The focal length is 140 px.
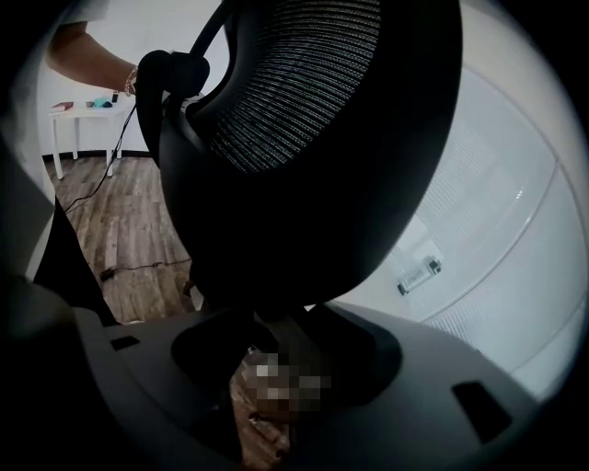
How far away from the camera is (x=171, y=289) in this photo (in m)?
0.769

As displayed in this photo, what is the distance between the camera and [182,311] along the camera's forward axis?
0.716 m

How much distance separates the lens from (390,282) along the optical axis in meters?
0.659

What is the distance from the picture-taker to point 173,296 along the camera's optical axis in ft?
2.437

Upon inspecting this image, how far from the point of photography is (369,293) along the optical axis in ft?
1.892

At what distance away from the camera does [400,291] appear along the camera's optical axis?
633mm

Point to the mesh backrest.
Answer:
(305, 137)

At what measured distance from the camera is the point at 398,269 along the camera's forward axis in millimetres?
675

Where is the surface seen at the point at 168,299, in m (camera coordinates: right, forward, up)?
(-0.849, 0.714, -0.448)

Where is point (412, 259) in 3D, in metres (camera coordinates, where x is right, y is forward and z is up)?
(0.662, 0.623, -0.142)

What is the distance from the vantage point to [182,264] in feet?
3.086

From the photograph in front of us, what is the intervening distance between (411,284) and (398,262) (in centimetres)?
14.6
